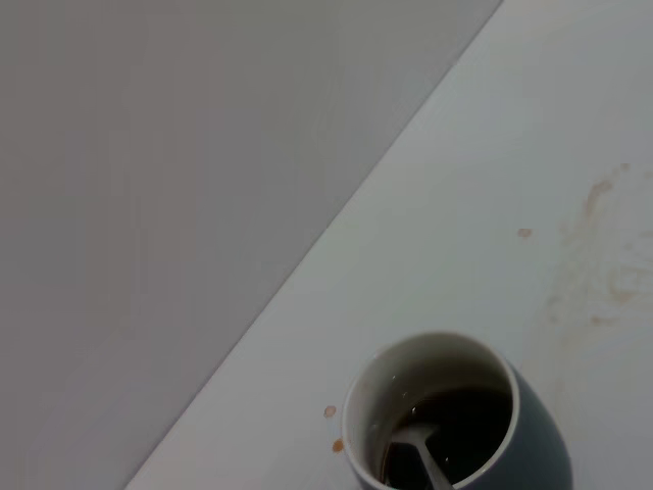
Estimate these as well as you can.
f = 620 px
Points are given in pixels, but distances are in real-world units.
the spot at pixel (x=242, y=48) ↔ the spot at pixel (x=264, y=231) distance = 13.6 centimeters
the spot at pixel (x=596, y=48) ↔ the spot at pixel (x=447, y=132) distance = 14.1 centimeters
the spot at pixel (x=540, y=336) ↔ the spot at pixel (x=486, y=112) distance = 24.3 centimeters
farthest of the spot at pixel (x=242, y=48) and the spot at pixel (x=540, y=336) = The spot at pixel (x=242, y=48)
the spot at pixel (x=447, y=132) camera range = 54.9 centimeters
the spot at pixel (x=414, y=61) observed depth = 57.2 centimeters
